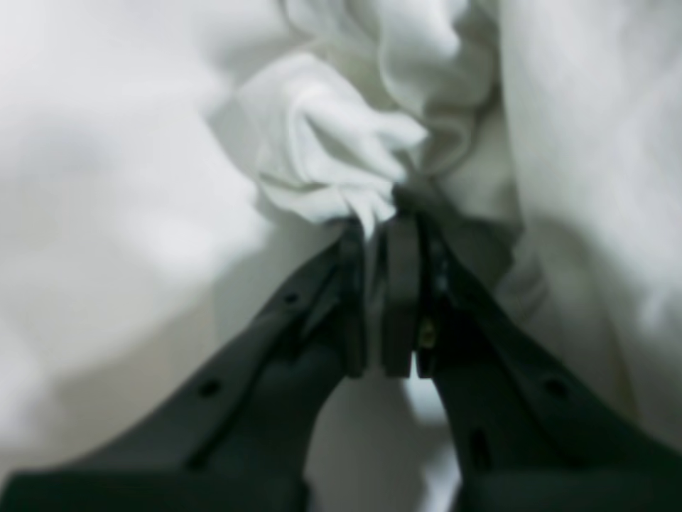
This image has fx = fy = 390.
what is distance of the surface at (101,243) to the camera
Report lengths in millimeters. 119
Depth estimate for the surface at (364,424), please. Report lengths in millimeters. 108
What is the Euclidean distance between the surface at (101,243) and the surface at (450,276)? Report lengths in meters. 0.099
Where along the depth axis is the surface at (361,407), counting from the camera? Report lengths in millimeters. 109
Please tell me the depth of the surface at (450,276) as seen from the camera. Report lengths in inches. 3.5
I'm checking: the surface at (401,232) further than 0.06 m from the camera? Yes
